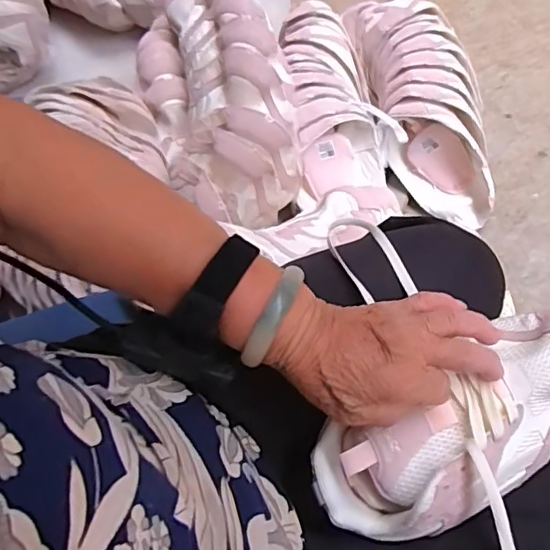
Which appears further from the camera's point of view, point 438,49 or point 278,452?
point 438,49

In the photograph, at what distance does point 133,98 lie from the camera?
0.780 meters

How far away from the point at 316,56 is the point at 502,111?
34.0 centimetres

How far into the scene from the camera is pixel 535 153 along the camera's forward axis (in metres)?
0.871

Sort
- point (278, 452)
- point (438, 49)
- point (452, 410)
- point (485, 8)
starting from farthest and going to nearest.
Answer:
point (485, 8)
point (438, 49)
point (278, 452)
point (452, 410)

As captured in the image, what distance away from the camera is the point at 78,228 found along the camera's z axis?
31.2 centimetres

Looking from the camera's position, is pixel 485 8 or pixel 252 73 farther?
pixel 485 8

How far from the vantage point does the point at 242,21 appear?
683 millimetres

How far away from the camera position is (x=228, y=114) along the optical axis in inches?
26.51

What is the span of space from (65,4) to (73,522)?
107.6 centimetres

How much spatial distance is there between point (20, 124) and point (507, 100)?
0.842 m

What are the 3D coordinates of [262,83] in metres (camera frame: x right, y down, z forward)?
(-0.008, -0.231, 0.669)

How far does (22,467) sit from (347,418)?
0.171 meters

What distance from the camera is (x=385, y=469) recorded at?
0.360m

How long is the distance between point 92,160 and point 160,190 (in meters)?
0.038

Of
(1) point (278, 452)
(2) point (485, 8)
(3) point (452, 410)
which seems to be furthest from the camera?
(2) point (485, 8)

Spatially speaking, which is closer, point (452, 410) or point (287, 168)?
point (452, 410)

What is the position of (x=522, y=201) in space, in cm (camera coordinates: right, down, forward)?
(40.9, -12.0, 84.0)

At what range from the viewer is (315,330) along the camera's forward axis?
1.086ft

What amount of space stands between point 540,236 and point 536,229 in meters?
0.013

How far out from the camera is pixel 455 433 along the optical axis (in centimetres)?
35.5

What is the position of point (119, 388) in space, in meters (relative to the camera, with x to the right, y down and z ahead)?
(-0.089, 0.069, 0.365)

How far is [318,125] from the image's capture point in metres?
0.783
